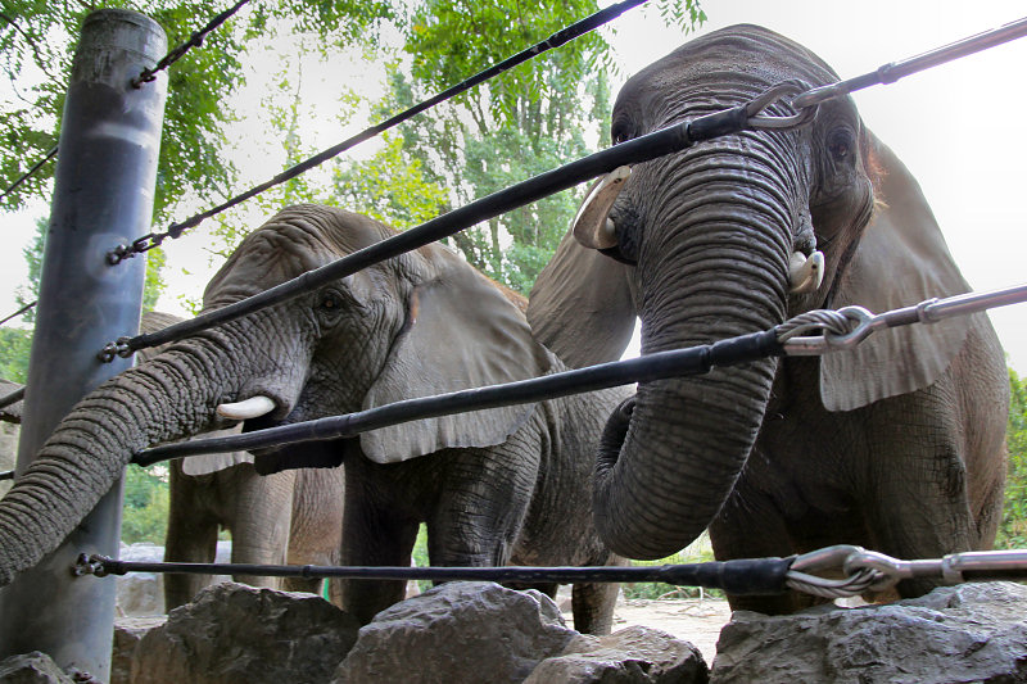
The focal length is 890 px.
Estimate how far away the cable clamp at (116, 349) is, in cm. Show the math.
Opposite edges: (97, 359), (133, 350)
Physical span ≈ 8.3 cm
Span in pixels = √((133 - 97)² + (359 - 350)²) = 37 px
Depth = focal length × physical span / span in pixels = 890 × 8.3 / 37 = 199.6 cm
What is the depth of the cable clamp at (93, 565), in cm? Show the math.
Opposite edges: (72, 570), (110, 572)
Physical span ≈ 8.1 cm
Span in pixels = √((110 - 72)² + (572 - 570)²) = 38 px
Depth = focal length × physical span / span in pixels = 890 × 8.1 / 38 = 189.7 cm
